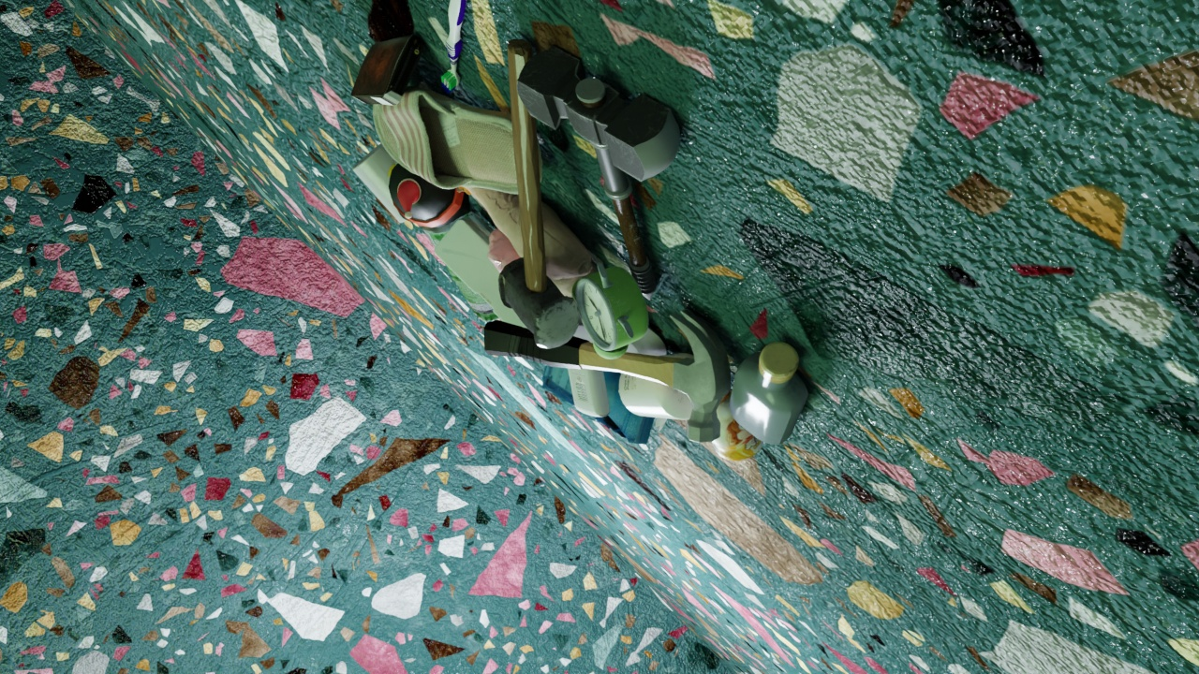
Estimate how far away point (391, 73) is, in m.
0.91
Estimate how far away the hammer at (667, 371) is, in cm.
97.4
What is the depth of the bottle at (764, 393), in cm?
84.5
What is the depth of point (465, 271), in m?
1.23
